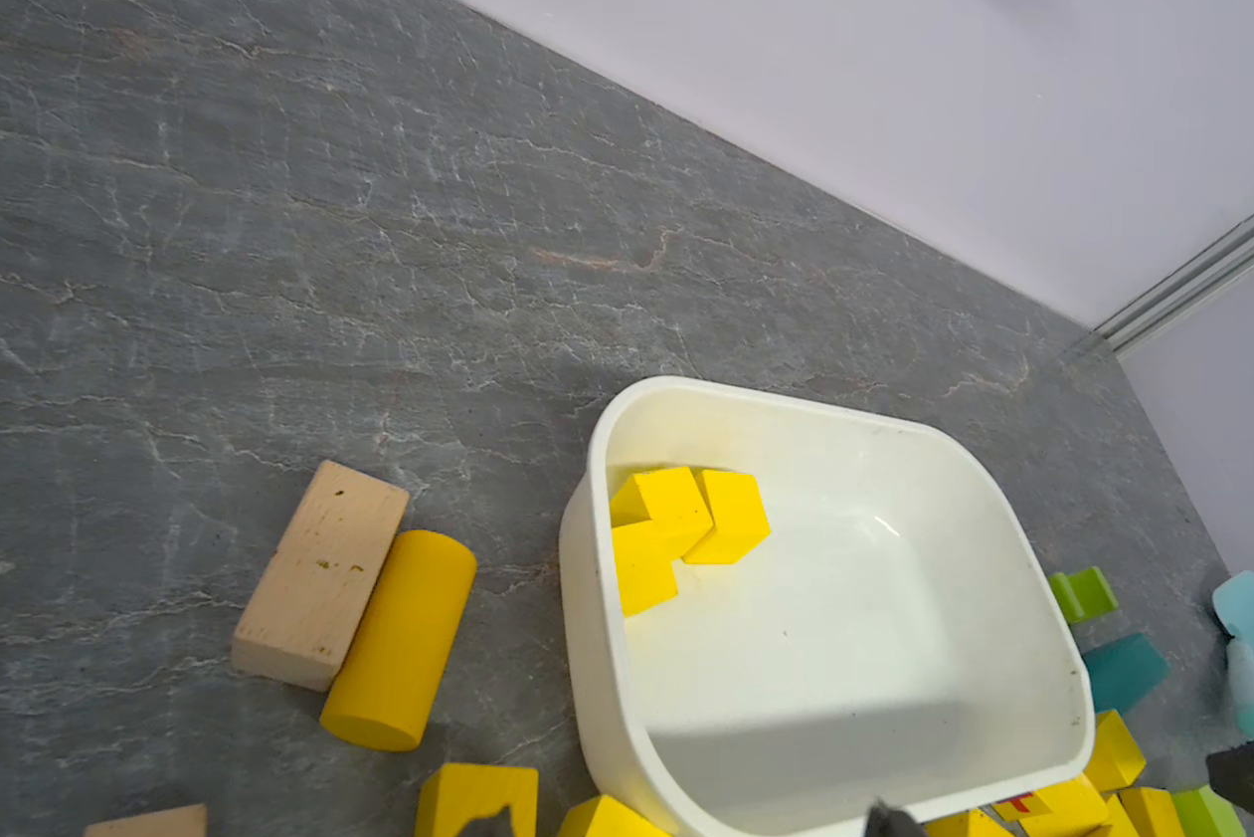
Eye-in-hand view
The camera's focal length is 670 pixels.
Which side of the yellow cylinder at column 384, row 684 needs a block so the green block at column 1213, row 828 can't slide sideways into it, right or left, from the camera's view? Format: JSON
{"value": "right"}
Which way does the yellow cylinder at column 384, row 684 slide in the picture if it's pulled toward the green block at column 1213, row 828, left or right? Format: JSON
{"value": "right"}
